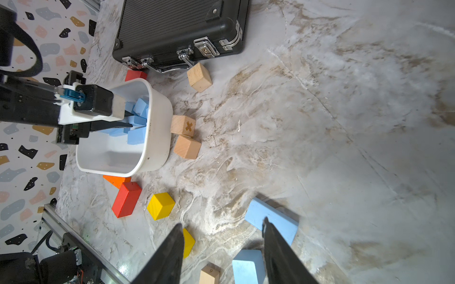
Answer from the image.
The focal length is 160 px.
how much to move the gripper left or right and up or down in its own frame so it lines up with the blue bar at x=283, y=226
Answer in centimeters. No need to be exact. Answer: You'd move 7 cm right and 8 cm down.
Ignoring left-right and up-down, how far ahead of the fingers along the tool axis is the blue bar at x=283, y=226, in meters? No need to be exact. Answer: Roughly 0.06 m.
